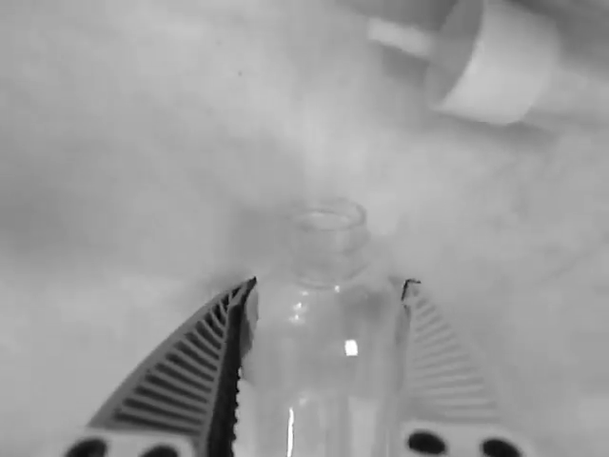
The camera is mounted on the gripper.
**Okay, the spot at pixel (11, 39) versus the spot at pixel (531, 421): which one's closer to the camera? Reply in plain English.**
It looks like the spot at pixel (11, 39) is nearer.

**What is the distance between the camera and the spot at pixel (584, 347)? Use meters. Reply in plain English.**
Close to 0.138 m.

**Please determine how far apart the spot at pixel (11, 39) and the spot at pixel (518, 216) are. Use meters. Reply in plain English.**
They're about 0.137 m apart.

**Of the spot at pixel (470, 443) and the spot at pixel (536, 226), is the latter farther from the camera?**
yes

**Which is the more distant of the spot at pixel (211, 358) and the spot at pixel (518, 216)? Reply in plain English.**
My answer is the spot at pixel (518, 216).

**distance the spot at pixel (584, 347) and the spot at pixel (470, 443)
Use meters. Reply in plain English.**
It's about 0.091 m.

